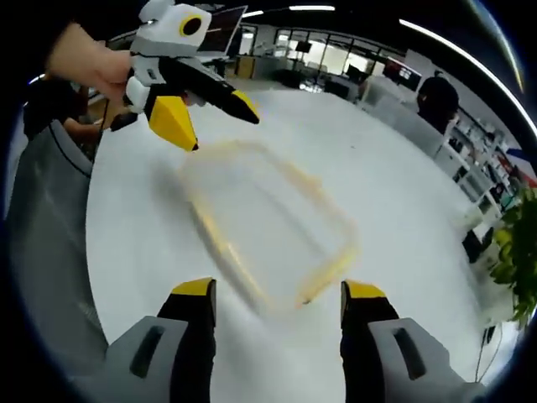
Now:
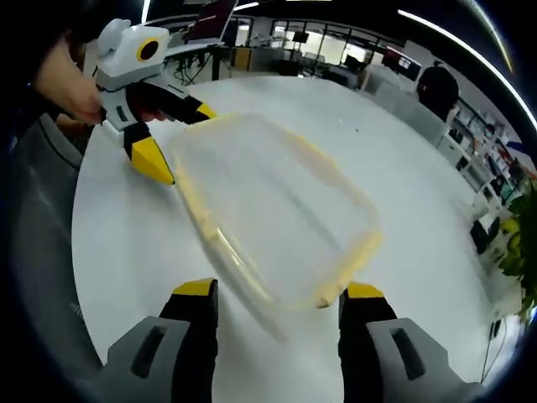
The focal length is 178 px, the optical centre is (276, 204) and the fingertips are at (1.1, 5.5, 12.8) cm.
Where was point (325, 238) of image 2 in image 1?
[311, 247]
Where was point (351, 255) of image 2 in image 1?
[331, 262]
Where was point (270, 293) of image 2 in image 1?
[263, 293]
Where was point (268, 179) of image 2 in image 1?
[264, 196]
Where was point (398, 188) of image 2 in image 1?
[388, 201]
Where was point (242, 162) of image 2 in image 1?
[242, 181]
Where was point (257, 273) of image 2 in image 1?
[251, 275]
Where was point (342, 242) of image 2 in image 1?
[325, 250]
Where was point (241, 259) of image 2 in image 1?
[238, 261]
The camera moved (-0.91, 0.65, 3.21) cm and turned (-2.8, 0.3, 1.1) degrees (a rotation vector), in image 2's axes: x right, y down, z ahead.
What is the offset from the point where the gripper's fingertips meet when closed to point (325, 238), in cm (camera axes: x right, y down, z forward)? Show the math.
Same point in image 1: (311, 247)
Lens distortion: small
Without the rotation = (311, 247) rotated by (2.8, -0.3, -1.1) degrees = (310, 237)
Disparity in x = 310 - 325 = -15 px
Pixels from centre = 310 - 276 = 34 px
Depth = (focal length · move right - pixels from centre · move ahead) / disparity = (178 · (-0.91) - 34 · 3.21) / (-15) = (-161.98 - 109.14) / (-15) = -271.12 / (-15) = 18.1 cm
Right of the camera ≈ 5.3 cm
Down from the camera ≈ 3.7 cm
From the fingertips = (right, down, depth) - fingertips = (5.3, 3.7, 18.1) - (1.1, 5.5, 12.8) = (4.2, -1.8, 5.3) cm
Is that point where the fingertips would close? no
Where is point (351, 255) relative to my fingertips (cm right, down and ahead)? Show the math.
Same point in image 1: (331, 262)
Lens distortion: too large to triangulate
Depth by eye ≈ 17.1 cm
Right of the camera ≈ 8.0 cm
Down from the camera ≈ 5.4 cm
From the fingertips = (right, down, depth) - fingertips = (8.0, 5.4, 17.1) - (1.1, 5.5, 12.8) = (6.9, -0.1, 4.3) cm
Is that point where the fingertips would close? no
